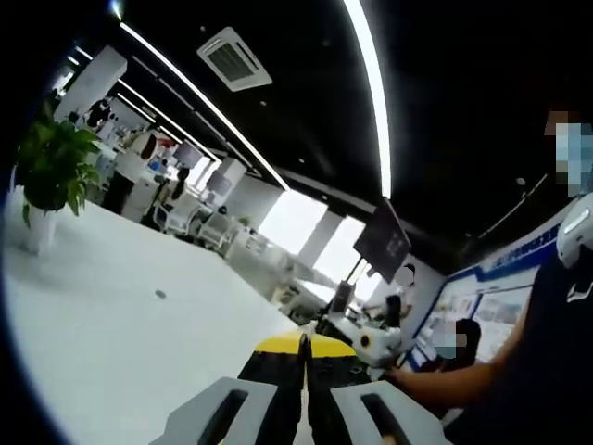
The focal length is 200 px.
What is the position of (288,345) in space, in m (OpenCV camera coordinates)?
(-0.009, 0.053, 0.091)

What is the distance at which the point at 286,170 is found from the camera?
5081mm

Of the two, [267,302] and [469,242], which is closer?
[267,302]

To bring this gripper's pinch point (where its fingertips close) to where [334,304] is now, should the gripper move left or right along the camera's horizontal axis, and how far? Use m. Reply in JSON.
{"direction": "right", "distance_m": 0.175}

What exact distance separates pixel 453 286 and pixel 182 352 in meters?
4.169

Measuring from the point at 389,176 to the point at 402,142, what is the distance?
50.7 centimetres

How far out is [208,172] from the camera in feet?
19.305

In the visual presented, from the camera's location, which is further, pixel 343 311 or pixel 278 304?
pixel 278 304

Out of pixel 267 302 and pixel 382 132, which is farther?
pixel 382 132

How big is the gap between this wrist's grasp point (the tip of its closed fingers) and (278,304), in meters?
2.511

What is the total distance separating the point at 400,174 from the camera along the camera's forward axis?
268.5cm

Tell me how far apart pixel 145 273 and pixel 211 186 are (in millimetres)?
3372

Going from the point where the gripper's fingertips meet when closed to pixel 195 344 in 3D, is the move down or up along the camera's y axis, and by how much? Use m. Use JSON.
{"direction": "down", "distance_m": 0.213}

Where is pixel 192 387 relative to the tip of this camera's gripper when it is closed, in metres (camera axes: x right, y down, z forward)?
(-0.227, 0.242, 0.138)

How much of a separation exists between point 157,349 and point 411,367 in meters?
3.425

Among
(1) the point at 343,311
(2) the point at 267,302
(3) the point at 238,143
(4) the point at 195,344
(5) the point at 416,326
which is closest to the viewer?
(4) the point at 195,344

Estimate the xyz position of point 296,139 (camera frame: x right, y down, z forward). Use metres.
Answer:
(-0.203, -1.977, 3.411)

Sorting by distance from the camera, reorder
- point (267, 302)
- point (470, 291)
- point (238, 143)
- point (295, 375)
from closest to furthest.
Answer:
point (295, 375)
point (267, 302)
point (470, 291)
point (238, 143)

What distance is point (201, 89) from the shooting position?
8.192 ft

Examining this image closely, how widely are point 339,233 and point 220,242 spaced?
3.127m

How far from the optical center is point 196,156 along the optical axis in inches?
112.81

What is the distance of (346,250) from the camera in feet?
16.467

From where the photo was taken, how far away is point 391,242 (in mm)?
1167

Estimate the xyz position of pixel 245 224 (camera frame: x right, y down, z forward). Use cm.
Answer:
(-153.7, -43.8, 474.1)

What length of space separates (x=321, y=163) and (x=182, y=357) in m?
4.087

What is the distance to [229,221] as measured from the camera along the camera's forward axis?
3.311 metres

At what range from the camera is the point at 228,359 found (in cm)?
43.2
